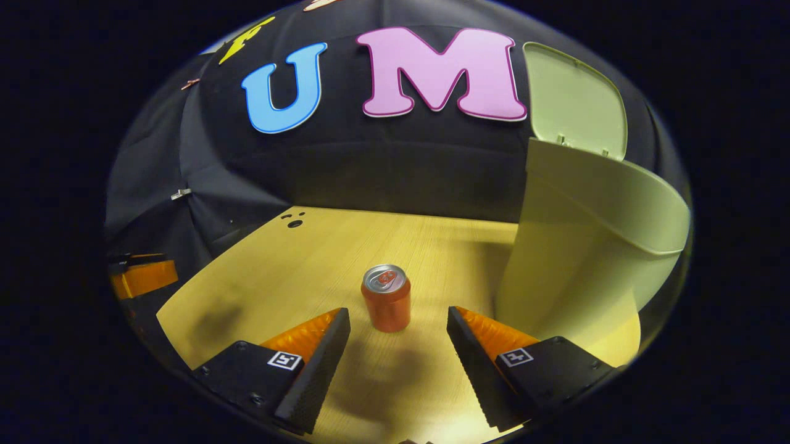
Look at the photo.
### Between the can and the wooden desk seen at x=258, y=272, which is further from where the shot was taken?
The wooden desk

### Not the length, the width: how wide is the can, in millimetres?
57mm

